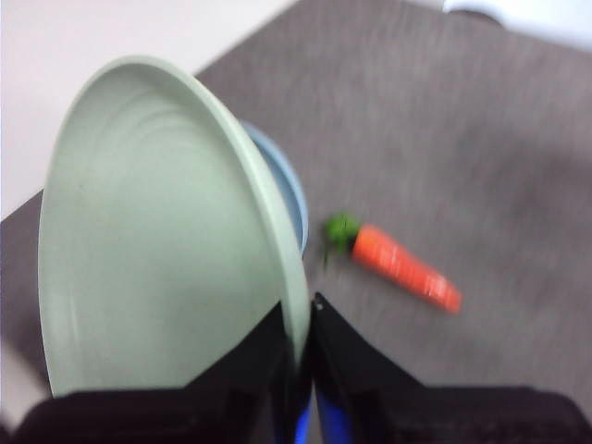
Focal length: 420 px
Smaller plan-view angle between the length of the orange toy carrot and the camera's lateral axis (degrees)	35
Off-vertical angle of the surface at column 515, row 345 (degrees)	90
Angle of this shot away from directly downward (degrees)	35
